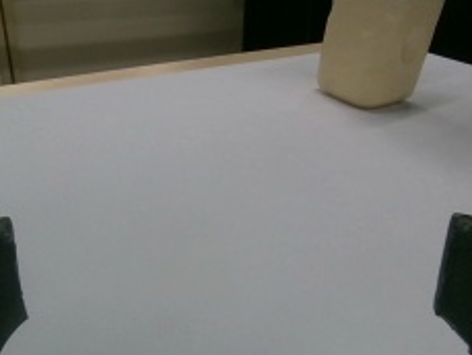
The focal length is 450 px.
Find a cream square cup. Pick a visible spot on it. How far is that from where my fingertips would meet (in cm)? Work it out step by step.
Where the fingertips would meet: at (222, 234), depth ≈ 11.4 cm
Cream square cup: at (382, 23), depth ≈ 39.8 cm
Ahead = object depth - fingertip depth = 39.8 - 11.4 = 28.4 cm
Right of the fingertips ≈ 16.8 cm
Down from the fingertips ≈ -16.9 cm
Total distance = √(ahead² + right² + down²) = √(28.4² + 16.8² + (-16.9)²) = 37.1 cm
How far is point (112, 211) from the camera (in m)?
0.277
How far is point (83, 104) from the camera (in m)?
0.422
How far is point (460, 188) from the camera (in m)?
0.323
